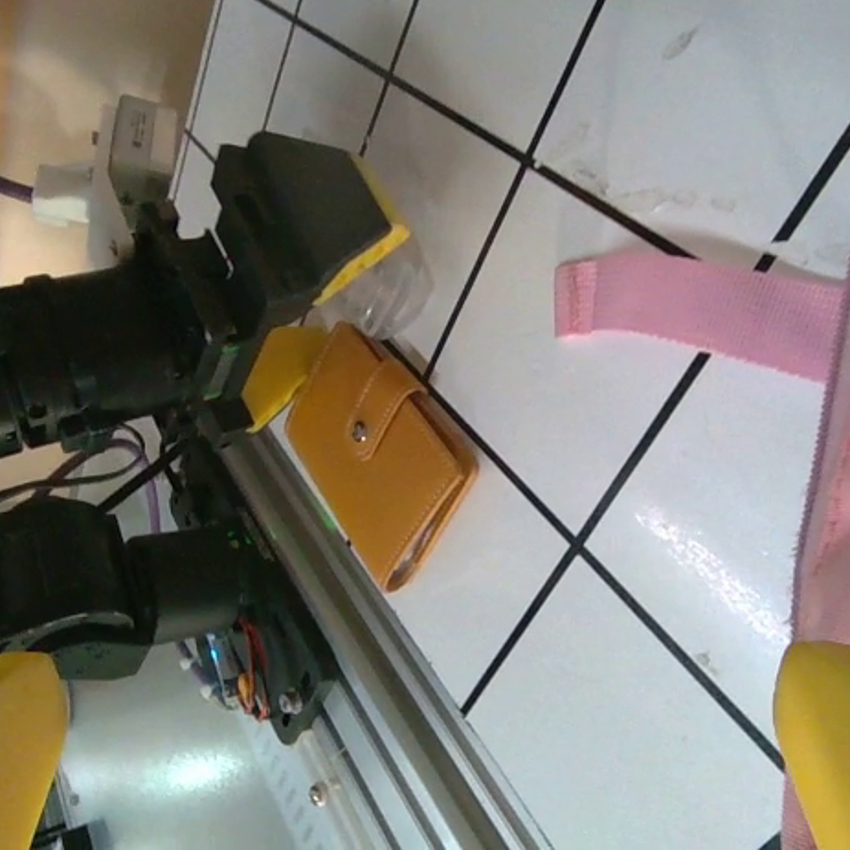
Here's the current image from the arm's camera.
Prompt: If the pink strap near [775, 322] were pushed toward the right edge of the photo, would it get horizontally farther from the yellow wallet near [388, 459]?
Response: Yes

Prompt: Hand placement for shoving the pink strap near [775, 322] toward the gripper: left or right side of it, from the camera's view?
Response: Right

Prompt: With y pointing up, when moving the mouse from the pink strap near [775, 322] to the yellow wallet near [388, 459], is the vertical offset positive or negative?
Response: Negative

